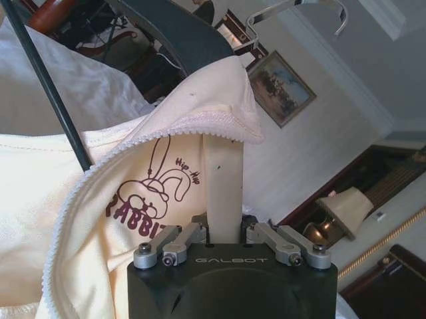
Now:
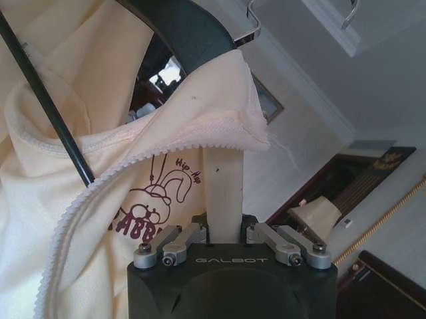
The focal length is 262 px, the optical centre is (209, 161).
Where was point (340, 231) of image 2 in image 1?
[371, 224]
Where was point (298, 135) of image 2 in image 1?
[330, 124]
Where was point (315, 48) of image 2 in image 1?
[353, 31]
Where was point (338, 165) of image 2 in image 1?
[373, 157]
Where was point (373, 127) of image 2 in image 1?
[414, 117]
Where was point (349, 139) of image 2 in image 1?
[387, 130]
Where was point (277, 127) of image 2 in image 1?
[308, 116]
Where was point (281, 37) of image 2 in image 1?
[317, 21]
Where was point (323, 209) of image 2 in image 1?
[354, 201]
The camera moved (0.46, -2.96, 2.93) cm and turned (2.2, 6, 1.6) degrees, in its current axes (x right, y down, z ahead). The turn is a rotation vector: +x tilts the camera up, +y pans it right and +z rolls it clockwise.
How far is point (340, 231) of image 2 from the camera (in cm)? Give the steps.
Same point in image 1: (371, 224)
Lens distortion: small
Corrected for the turn = (371, 224) rotated by (-2.2, -6, -1.6) degrees = (338, 227)
Disparity in y = 227 − 231 = -4 px, too small to triangulate
Depth by eye ≈ 229.4 cm
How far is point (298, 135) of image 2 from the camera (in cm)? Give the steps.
Same point in image 1: (330, 124)
Lens distortion: small
Corrected for the turn = (330, 124) rotated by (-2.2, -6, -1.6) degrees = (297, 133)
Disparity in y = 133 − 135 = -2 px, too small to triangulate
Depth by eye ≈ 353.4 cm
